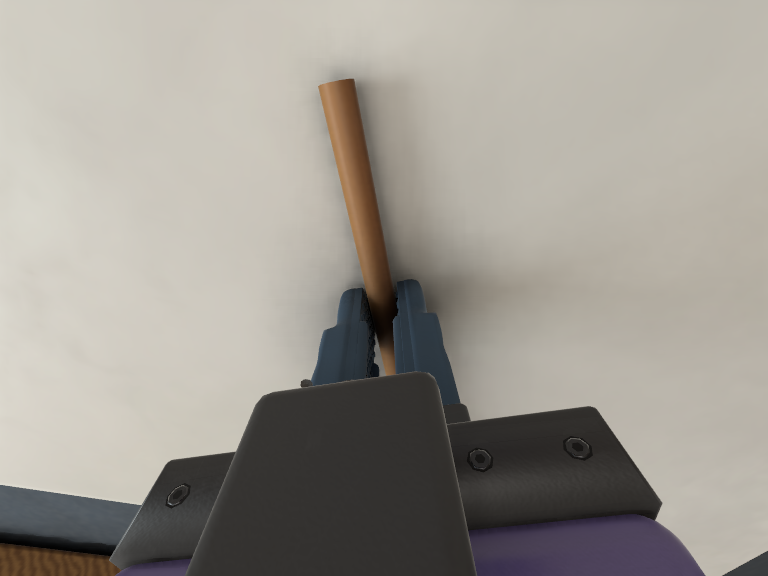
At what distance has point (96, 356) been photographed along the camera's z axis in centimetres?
17.1

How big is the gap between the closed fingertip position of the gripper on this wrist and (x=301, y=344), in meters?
0.05

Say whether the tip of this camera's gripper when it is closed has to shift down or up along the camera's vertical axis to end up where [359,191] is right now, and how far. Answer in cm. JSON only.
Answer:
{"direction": "up", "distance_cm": 4.5}

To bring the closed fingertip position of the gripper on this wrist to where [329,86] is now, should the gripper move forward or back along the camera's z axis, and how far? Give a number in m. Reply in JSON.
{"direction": "back", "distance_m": 0.055}

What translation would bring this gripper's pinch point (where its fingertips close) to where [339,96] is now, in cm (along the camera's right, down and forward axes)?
(-1.5, -7.1, -5.3)

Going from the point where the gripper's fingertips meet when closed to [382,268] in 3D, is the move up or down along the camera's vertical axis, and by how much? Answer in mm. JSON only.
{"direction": "up", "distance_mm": 18}

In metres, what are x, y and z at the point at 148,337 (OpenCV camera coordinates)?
(-0.118, 0.025, 0.165)

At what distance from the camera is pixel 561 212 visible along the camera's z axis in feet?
0.45

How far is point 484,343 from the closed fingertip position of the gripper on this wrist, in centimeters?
5.5

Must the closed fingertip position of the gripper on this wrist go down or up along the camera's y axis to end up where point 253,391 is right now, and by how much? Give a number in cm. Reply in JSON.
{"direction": "down", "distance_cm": 4.8}

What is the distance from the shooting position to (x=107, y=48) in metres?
0.11

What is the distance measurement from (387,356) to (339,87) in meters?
0.11

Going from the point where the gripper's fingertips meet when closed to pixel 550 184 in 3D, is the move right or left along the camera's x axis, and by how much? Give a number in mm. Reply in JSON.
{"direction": "right", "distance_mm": 65}

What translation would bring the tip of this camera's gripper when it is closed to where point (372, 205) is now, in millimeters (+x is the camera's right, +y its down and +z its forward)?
(-5, -41, -35)

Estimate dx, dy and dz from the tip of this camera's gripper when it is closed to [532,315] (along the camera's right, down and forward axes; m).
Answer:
(0.072, 0.003, 0.003)

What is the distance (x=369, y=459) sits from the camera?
0.04 metres

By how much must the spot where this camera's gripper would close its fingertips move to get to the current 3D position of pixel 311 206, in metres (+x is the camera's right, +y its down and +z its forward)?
(-0.030, -0.043, -0.024)

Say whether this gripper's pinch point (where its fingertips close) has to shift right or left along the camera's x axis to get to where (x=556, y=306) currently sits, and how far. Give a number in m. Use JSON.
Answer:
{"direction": "right", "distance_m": 0.082}
